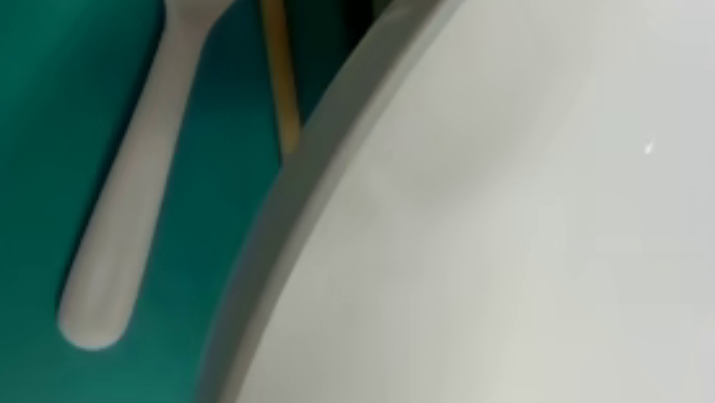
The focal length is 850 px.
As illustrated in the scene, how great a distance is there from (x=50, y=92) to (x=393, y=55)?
0.18 meters

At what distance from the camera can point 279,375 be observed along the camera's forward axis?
0.304 ft

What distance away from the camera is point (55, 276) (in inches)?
9.79

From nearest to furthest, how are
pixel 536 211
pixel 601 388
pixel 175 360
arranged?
pixel 536 211, pixel 601 388, pixel 175 360

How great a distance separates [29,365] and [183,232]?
64 mm

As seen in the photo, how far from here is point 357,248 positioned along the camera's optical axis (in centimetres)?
9.4

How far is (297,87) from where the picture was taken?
0.26 meters

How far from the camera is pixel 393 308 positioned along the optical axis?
100 mm

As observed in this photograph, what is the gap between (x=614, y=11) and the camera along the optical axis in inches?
4.09

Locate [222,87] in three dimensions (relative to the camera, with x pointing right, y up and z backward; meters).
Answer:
(-0.042, 0.035, -0.255)

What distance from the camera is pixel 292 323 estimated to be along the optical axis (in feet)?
0.30

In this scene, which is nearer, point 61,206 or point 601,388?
point 601,388

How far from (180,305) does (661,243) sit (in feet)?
0.57

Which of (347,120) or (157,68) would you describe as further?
(157,68)

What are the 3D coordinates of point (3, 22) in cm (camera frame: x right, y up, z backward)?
(-9.9, 5.1, -22.5)

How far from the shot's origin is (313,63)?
26.0 centimetres

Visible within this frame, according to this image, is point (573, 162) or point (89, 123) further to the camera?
point (89, 123)

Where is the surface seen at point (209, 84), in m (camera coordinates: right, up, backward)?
(-0.045, 0.035, -0.253)

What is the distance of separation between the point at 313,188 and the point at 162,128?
0.559 ft

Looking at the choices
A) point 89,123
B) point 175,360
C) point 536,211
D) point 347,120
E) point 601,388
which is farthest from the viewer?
point 175,360

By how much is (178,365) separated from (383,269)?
192 millimetres

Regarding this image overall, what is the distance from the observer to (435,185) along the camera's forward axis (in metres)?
0.10

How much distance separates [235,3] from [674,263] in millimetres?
159
